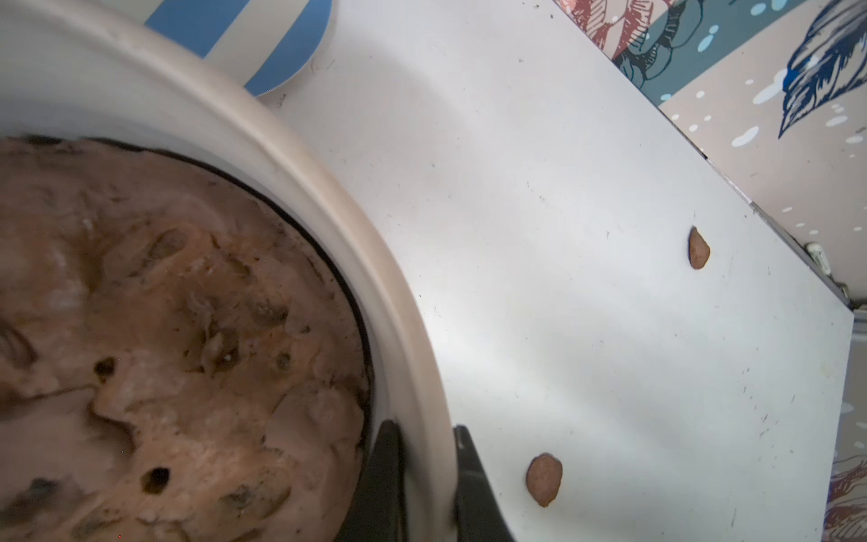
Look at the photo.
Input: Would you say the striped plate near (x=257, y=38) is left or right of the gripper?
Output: left
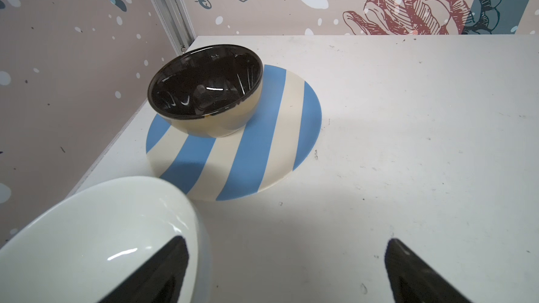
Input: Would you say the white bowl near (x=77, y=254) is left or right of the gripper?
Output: left
